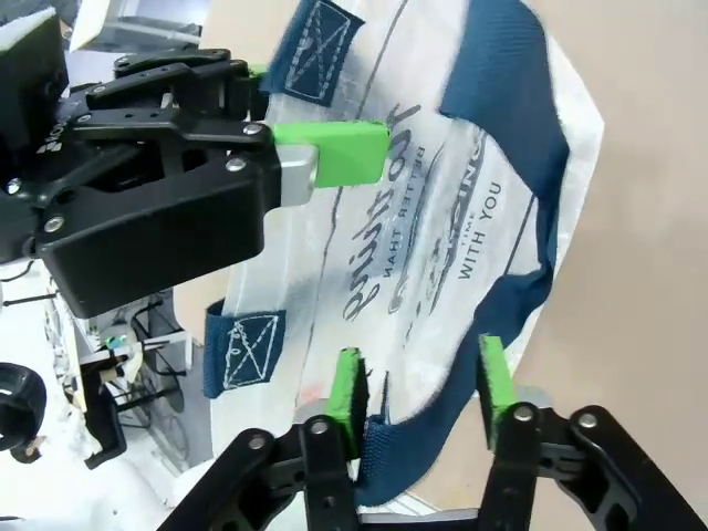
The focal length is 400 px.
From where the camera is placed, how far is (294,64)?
141 millimetres

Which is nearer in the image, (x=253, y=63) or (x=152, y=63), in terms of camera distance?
(x=152, y=63)

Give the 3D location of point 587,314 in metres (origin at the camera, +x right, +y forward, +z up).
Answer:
(0.181, 0.283, -0.033)

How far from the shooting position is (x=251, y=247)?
12.2 centimetres

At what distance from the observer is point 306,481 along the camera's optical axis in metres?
0.078

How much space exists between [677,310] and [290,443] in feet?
0.982

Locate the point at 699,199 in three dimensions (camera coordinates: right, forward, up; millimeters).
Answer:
(261, 225, 57)

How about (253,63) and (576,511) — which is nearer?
(576,511)

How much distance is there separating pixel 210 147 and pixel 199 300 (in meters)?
0.467

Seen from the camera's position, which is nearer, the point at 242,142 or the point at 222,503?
the point at 222,503

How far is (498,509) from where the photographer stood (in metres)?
0.065

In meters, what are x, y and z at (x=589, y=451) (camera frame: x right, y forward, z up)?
(0.056, 0.081, -0.044)

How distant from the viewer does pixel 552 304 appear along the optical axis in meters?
0.299

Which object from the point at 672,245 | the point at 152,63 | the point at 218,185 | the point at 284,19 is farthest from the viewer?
the point at 284,19

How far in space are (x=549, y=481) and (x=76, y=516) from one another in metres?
0.577

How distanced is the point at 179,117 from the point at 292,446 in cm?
10.7

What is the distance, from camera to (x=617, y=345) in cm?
26.8

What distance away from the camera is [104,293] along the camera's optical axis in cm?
9.8

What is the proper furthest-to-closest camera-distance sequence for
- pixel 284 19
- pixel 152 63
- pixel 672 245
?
pixel 284 19
pixel 672 245
pixel 152 63

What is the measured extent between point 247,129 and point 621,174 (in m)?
0.281

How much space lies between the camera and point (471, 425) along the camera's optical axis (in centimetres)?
33.8

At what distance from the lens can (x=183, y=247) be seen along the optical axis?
0.107 m

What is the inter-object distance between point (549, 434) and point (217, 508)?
82 mm
